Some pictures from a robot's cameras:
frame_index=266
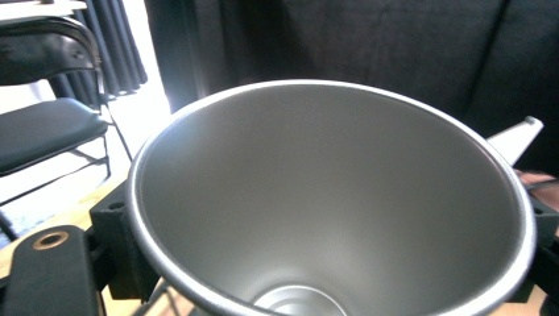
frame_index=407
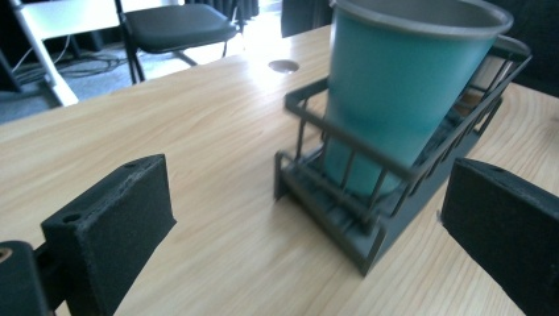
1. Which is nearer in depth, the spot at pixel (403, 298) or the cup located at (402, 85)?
The cup located at (402, 85)
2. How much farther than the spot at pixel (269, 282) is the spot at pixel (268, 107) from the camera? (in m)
0.164 m
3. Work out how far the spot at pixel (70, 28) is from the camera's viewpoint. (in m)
1.466 m
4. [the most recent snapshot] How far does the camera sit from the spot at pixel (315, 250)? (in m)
0.217 m
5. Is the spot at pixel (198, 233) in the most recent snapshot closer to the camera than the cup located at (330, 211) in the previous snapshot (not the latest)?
Nope
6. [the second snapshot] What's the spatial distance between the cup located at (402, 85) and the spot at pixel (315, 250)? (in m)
0.138 m
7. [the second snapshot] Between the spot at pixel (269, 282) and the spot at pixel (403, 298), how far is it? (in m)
0.092 m
